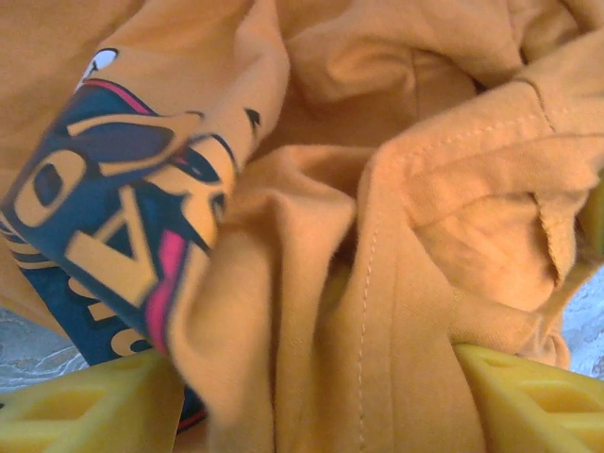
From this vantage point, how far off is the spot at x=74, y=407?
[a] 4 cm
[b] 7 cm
b
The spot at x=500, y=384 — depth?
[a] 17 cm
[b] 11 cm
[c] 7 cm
c
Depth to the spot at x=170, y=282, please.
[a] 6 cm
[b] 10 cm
a
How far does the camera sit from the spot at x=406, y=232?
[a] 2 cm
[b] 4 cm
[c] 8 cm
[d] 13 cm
c
